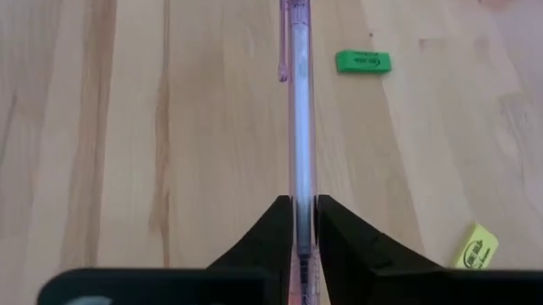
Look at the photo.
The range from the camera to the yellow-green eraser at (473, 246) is 9 inches.
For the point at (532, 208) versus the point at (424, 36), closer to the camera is the point at (532, 208).
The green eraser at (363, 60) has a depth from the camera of 10 inches.
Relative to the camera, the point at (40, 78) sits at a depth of 9 inches.
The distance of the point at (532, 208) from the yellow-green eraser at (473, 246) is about 3 inches.
